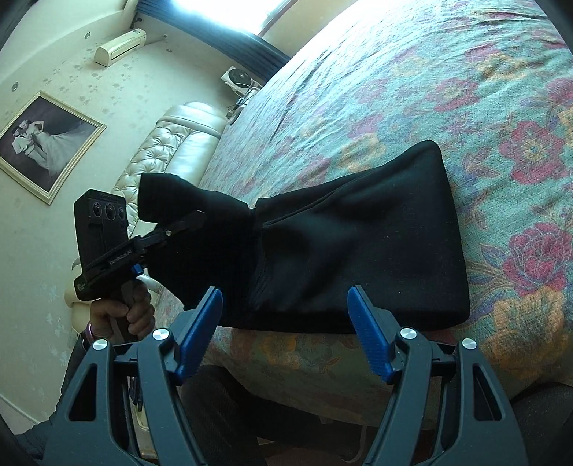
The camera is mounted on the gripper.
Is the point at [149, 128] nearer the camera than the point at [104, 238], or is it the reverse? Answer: the point at [104, 238]
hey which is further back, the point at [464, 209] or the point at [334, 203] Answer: the point at [334, 203]
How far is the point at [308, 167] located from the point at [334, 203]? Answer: about 182 mm
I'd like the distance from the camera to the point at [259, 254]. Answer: about 343 mm
